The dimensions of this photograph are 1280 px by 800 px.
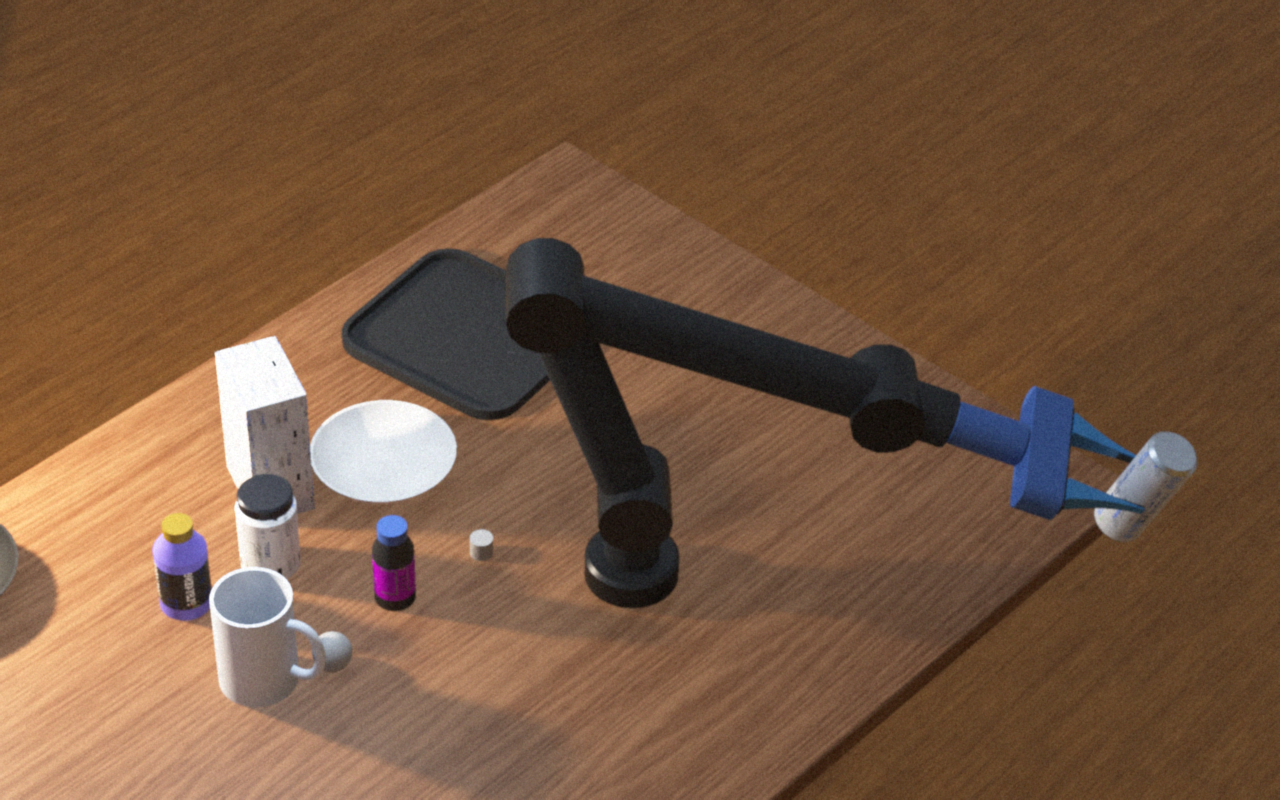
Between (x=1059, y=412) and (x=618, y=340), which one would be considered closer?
(x=618, y=340)

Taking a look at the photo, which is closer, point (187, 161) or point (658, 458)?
point (658, 458)

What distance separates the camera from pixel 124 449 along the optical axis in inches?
115.86

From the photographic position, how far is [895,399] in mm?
2674

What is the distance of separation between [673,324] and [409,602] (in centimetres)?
42.6

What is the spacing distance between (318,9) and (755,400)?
197.6 centimetres

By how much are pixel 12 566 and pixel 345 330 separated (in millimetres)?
494

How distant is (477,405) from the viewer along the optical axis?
298.8 centimetres

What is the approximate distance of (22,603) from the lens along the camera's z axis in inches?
109.25

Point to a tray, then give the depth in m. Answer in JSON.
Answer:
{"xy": [448, 336], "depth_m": 3.086}

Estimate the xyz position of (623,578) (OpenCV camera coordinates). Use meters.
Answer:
(-0.017, 0.180, 2.775)

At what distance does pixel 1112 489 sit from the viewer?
2.776 meters

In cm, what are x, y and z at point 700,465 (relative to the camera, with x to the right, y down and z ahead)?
(6.5, 7.0, 294.9)

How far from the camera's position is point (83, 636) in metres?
2.745

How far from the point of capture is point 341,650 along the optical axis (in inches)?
106.11

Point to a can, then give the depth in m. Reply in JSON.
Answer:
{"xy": [1148, 485], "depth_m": 2.722}

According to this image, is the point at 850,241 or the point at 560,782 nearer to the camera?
the point at 560,782

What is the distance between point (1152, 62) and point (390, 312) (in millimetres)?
2025

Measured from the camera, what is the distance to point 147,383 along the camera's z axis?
13.266 feet
